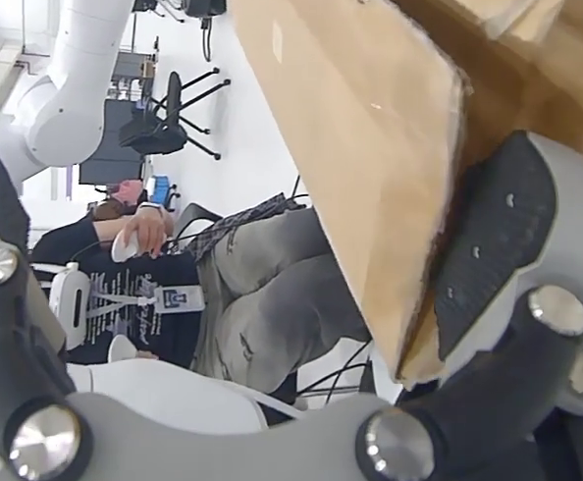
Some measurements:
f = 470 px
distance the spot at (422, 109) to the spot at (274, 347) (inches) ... 36.6
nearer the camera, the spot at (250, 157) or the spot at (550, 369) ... spot at (550, 369)
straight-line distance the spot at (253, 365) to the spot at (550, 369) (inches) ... 39.2
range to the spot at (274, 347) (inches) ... 39.3
